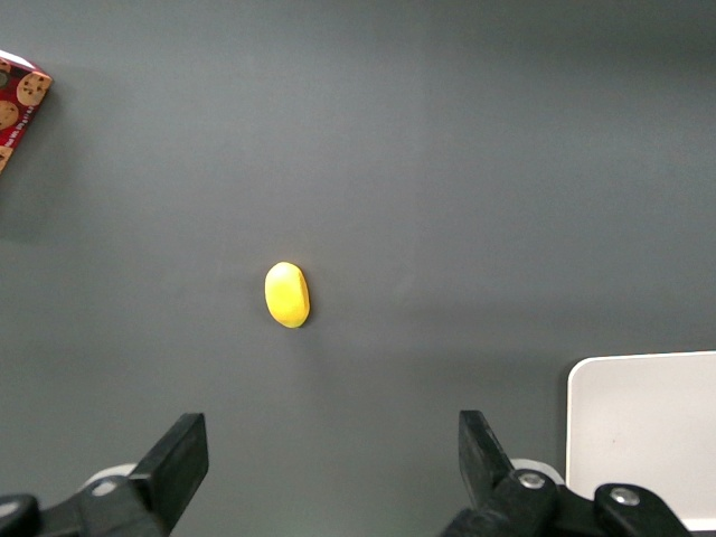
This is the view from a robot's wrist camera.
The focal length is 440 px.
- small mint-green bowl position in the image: not in view
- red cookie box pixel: (19, 101)
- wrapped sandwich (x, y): no wrapped sandwich in view
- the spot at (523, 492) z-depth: 10 cm
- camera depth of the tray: 60 cm
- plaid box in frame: NO
